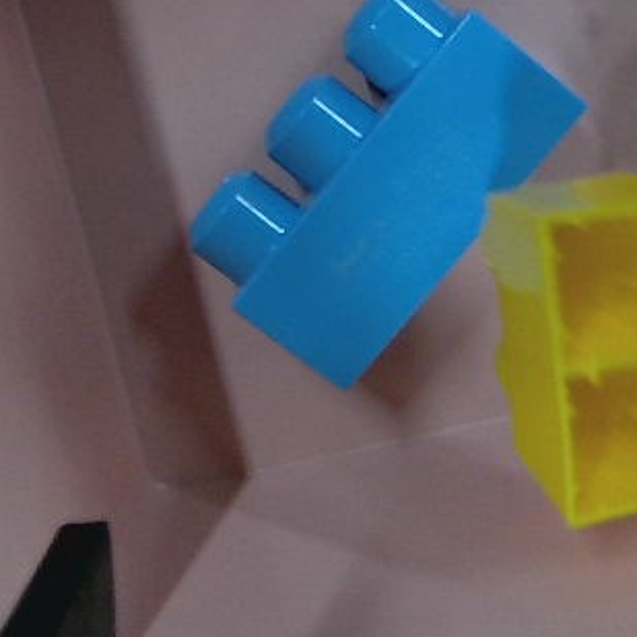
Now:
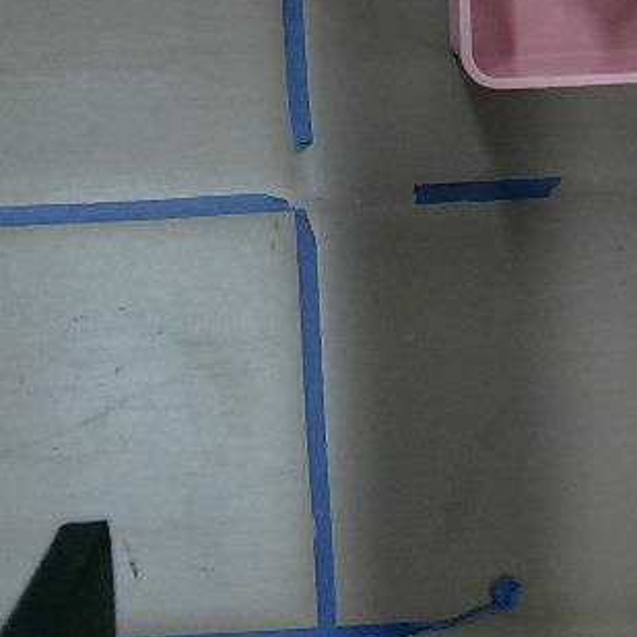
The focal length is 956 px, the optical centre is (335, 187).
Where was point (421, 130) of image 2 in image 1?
hidden
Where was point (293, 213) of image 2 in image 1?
out of view
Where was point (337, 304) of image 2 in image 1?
out of view
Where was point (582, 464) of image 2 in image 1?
out of view
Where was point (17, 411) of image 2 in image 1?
out of view
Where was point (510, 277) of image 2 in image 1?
out of view
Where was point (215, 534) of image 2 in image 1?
out of view
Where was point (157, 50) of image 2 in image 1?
out of view
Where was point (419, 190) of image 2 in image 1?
out of view
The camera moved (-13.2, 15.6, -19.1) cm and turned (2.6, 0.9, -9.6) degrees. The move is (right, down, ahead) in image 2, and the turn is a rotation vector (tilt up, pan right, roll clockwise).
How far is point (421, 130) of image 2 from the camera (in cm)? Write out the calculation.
In image 1: hidden, so can't triangulate
Depth ≈ 47.9 cm
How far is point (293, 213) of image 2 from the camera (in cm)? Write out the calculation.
In image 1: out of view, so can't triangulate
Depth ≈ 48.4 cm
